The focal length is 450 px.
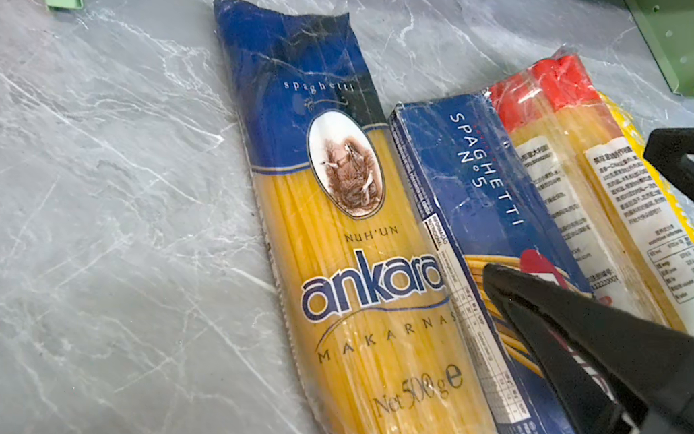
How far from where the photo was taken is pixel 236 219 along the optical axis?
0.719 ft

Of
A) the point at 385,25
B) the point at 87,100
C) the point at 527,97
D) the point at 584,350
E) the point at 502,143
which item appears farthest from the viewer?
the point at 385,25

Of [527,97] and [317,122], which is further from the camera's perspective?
[527,97]

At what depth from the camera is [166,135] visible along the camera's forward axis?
22.5cm

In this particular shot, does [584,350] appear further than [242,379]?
No

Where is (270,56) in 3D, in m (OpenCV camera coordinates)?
(-0.038, -0.074, 0.227)

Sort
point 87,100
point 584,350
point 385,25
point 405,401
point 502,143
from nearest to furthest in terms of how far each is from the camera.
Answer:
point 584,350 < point 405,401 < point 87,100 < point 502,143 < point 385,25

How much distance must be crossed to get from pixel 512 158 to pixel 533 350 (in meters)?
0.12

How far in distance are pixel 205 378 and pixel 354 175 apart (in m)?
0.10

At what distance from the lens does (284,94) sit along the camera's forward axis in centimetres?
22.1

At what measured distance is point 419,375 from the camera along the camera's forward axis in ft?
0.60

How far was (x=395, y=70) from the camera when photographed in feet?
1.00

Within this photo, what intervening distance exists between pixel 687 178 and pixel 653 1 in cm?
35.1

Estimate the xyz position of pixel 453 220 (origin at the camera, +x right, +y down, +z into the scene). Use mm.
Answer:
(53, 1, 225)

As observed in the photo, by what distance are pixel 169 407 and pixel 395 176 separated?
0.14 metres

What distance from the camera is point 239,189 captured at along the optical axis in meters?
0.23

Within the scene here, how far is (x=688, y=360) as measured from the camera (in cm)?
11.1

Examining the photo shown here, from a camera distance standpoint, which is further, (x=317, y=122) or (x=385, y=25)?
(x=385, y=25)

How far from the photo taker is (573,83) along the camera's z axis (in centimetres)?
28.6

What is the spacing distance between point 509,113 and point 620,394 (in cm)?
19.6

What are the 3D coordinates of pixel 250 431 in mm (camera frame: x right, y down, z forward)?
(-40, 82, 184)

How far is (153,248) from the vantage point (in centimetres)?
20.0

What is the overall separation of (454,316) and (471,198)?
0.06m
